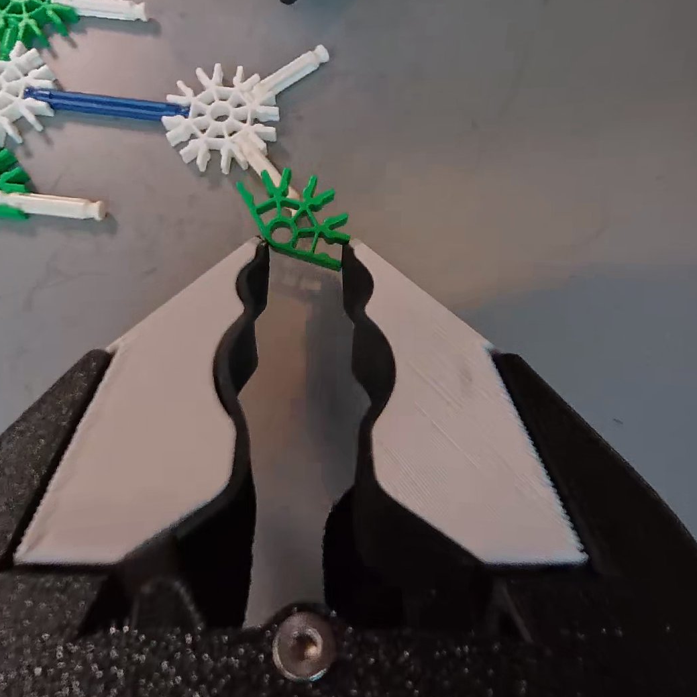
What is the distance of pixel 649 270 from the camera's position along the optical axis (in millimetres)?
181

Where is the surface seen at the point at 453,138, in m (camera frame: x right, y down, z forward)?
(0.036, -0.073, 0.183)

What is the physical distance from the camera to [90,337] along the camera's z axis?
0.161m

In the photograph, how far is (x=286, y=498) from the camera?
159 millimetres

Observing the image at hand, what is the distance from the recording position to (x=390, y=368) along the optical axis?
95 millimetres

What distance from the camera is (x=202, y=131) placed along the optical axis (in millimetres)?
174

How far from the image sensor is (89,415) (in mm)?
81

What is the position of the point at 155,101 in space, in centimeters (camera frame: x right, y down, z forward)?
(-6.5, -8.2, 16.9)

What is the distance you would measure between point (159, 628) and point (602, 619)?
0.047m

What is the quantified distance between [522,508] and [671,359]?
0.429 feet

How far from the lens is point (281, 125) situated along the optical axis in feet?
0.583

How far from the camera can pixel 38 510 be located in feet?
0.224

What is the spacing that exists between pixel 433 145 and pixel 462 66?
1.32 inches

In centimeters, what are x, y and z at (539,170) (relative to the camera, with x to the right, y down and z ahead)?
(6.4, -6.1, 18.3)

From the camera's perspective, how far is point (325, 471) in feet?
0.530
